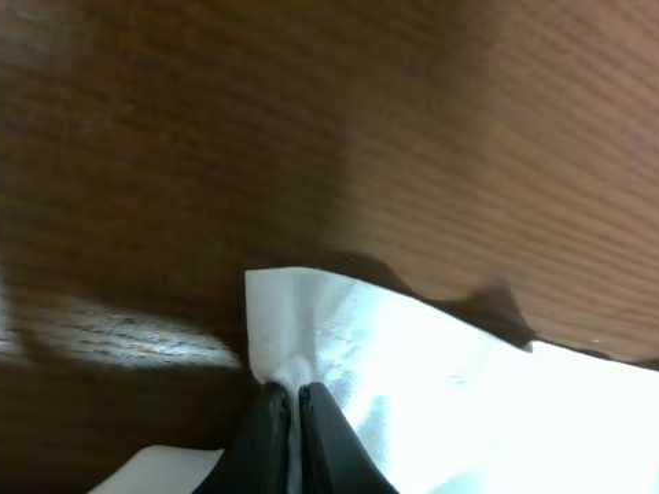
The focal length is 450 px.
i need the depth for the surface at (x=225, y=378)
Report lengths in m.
About 0.101 meters.
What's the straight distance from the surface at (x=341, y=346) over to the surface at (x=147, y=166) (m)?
About 0.059 meters.
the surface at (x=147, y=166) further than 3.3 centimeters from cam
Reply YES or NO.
YES.
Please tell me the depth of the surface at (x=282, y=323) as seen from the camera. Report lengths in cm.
About 9.9 centimeters.
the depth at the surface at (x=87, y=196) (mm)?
About 76 millimeters.
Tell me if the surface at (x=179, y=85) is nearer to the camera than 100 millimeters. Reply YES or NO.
YES.
